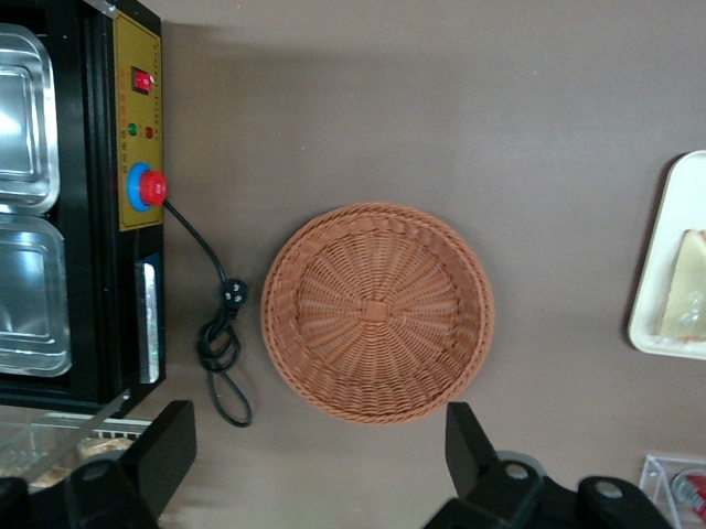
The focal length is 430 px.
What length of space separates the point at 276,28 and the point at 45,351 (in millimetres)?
492

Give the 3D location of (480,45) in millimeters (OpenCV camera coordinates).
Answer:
(152, -275, 520)

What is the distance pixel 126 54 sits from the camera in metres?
0.457

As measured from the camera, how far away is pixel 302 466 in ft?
2.140

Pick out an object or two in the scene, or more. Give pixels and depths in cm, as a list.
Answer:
- basket (376, 312): 57.7 cm

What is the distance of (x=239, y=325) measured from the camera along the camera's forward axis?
2.002ft

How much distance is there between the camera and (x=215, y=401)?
0.631 meters

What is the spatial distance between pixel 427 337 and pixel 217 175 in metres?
0.356

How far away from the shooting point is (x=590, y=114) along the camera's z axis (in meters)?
0.527

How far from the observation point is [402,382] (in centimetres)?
59.2

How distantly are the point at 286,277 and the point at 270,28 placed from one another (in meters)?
0.312

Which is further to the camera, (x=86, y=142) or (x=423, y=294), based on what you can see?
(x=423, y=294)

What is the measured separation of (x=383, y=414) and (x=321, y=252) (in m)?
0.232

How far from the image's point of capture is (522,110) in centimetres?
53.1

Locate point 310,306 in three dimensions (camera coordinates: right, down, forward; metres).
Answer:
(-0.062, 0.050, 0.584)

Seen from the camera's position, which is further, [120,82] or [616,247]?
[616,247]

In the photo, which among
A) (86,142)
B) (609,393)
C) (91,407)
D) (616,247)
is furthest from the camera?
(609,393)

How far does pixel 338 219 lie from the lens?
0.518 metres
